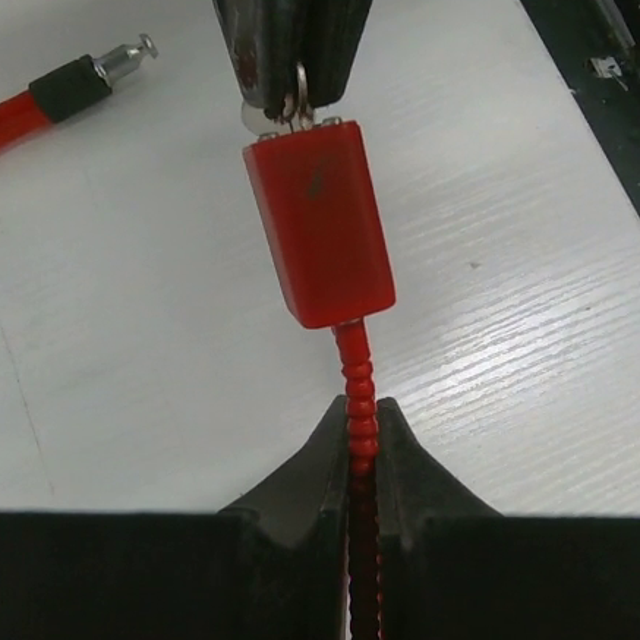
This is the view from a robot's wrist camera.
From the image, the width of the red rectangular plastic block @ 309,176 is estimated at 1.8cm.
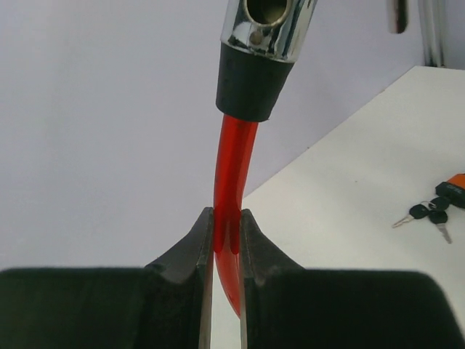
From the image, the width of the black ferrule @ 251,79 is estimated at 2.0cm.
